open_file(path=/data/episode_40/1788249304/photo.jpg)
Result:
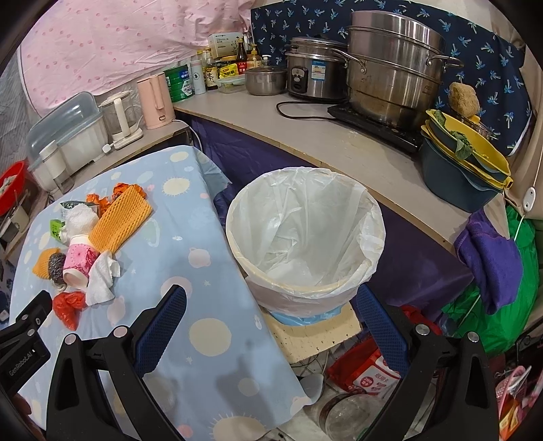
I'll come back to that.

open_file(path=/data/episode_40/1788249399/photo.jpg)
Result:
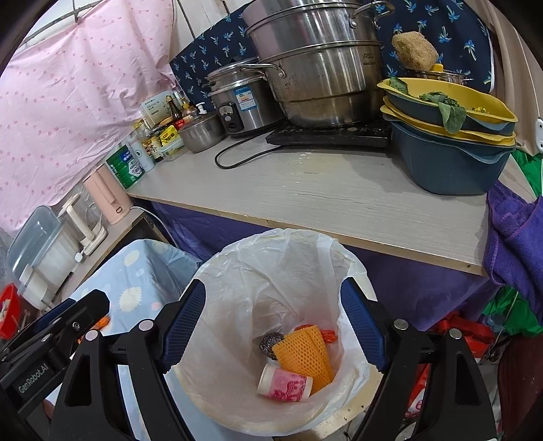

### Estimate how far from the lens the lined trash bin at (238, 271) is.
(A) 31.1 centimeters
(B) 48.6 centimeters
A

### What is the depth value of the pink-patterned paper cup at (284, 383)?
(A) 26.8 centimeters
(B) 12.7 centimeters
A

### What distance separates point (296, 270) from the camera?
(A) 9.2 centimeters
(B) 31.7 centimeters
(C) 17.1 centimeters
B

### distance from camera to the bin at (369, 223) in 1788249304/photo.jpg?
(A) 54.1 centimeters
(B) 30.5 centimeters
B

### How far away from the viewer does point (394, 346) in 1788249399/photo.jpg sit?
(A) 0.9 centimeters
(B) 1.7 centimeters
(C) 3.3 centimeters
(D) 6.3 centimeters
D

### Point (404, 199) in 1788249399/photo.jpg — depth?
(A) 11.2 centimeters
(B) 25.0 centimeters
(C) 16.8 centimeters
B

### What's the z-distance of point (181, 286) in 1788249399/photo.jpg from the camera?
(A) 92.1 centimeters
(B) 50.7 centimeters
B

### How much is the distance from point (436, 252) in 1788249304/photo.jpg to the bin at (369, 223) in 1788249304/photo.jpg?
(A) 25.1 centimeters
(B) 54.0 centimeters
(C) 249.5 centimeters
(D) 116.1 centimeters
A

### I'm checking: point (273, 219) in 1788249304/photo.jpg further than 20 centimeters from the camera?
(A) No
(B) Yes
B

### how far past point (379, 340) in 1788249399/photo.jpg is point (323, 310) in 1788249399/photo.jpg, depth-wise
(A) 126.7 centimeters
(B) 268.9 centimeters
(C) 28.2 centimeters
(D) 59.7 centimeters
C

